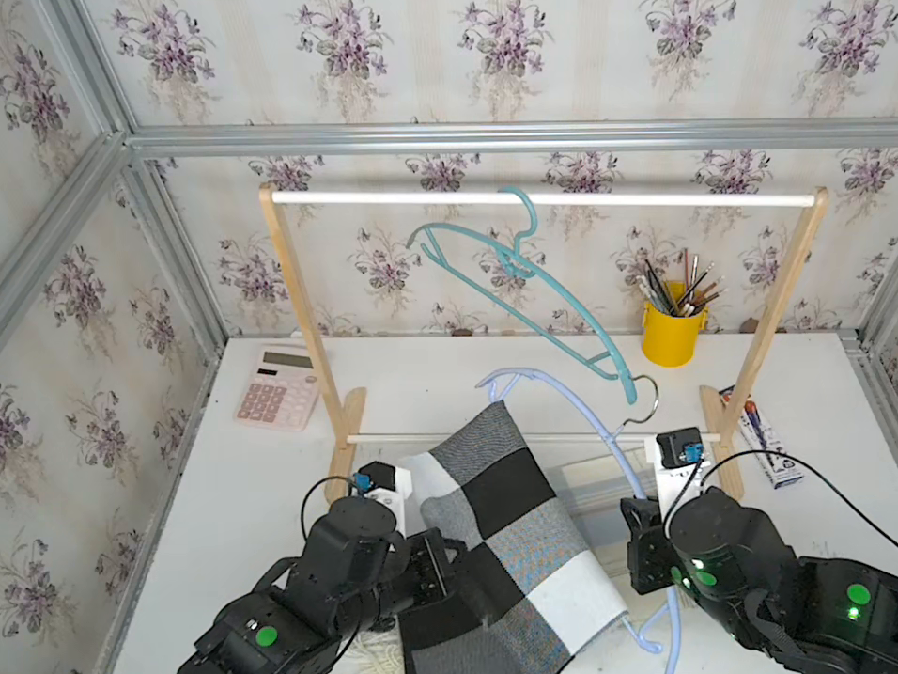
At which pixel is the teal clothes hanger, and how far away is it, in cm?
(593, 364), 81.9 cm
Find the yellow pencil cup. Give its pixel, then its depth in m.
(670, 340), 1.167 m
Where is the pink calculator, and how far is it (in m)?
(279, 389), 1.129 m
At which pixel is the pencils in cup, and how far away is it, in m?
(697, 289), 1.141 m
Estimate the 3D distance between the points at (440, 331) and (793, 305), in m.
0.65
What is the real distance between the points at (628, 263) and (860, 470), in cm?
49.3
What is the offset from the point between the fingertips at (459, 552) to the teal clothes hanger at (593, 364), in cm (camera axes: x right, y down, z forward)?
15.3, -20.9, 7.0
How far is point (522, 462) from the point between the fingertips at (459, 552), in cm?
12.5
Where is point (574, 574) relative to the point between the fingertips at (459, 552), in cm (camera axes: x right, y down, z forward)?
12.3, 1.7, -2.9
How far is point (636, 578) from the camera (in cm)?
60.5
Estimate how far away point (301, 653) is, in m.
0.52
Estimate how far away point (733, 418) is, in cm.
109.5
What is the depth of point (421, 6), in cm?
86.4
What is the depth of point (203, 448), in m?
1.09
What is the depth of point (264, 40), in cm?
89.8
